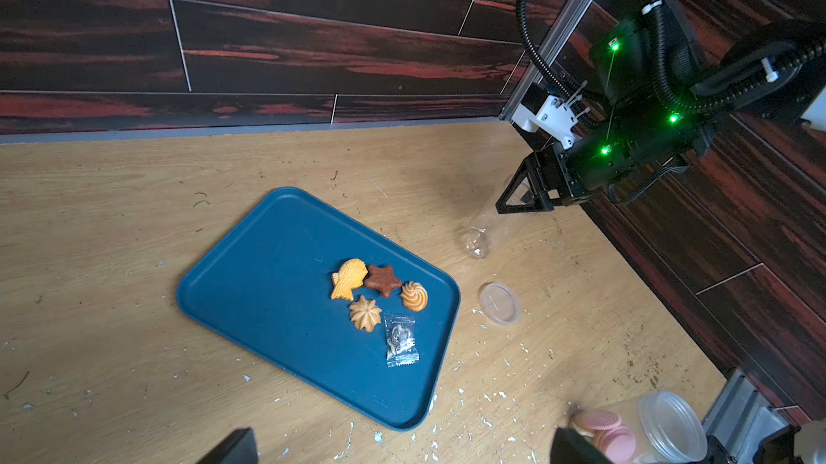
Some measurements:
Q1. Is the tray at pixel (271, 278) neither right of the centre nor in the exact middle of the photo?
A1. Yes.

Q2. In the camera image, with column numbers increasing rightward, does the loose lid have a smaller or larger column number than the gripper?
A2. Larger.

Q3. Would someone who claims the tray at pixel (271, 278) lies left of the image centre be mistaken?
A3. No.

